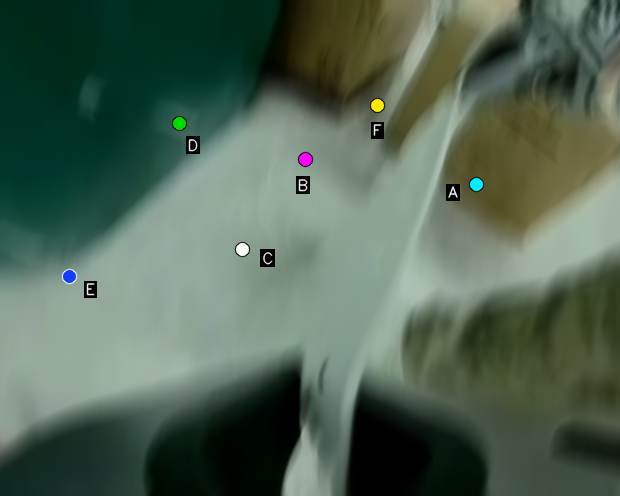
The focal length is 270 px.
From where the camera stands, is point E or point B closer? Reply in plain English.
Closer: point E

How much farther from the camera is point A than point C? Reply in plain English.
18.0 cm farther.

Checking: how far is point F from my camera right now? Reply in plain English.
About 97.6 cm.

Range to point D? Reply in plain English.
Roughly 49.3 cm from the viewpoint.

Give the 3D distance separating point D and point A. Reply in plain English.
Roughly 84.0 cm.

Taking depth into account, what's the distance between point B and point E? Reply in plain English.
It's about 64.7 cm.

